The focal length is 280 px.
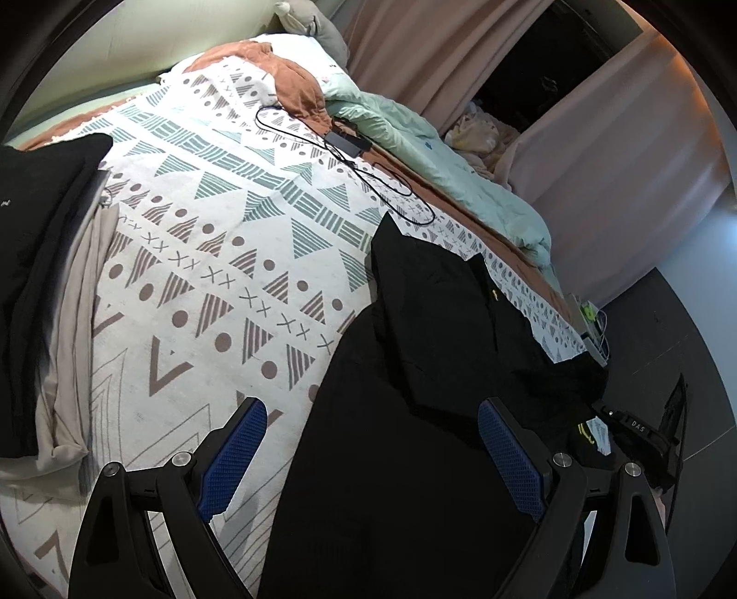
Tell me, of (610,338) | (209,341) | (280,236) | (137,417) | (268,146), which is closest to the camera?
(137,417)

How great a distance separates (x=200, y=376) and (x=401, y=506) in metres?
0.20

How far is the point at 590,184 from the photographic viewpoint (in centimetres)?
112.8

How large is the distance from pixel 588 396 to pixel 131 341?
531mm

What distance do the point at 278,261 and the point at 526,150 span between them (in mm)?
1427

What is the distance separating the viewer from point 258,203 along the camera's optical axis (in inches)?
13.64

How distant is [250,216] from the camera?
0.33 m

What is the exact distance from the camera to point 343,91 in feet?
2.29

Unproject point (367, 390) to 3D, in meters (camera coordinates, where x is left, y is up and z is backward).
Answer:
(0.002, -0.068, -0.271)

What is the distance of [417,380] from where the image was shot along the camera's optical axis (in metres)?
0.31

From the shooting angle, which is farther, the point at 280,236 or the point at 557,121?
the point at 557,121

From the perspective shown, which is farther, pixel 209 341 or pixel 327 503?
pixel 209 341

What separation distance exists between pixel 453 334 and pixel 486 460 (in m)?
0.19

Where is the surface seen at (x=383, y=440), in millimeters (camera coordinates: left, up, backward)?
(-12, -110, -247)

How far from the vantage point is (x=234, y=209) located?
1.049 ft

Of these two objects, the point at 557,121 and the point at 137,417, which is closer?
the point at 137,417

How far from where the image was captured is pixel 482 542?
8.67 inches

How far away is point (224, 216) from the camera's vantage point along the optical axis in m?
0.30

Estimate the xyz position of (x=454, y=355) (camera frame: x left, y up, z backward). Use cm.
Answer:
(-11.8, -4.8, -38.3)

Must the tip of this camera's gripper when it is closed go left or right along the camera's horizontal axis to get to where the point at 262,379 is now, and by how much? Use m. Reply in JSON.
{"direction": "left", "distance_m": 0.090}

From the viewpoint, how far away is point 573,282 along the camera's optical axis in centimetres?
153.4

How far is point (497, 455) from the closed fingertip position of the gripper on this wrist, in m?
0.06

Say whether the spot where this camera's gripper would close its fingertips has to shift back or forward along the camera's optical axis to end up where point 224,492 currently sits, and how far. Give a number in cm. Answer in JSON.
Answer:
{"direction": "back", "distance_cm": 6.1}

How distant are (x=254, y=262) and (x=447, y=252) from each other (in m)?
0.38

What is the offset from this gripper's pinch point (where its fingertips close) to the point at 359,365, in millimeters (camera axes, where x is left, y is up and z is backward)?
(10, -10, -153)

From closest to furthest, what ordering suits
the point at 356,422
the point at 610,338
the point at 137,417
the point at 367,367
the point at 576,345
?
the point at 137,417 < the point at 356,422 < the point at 367,367 < the point at 576,345 < the point at 610,338

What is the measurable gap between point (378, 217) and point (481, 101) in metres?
1.55
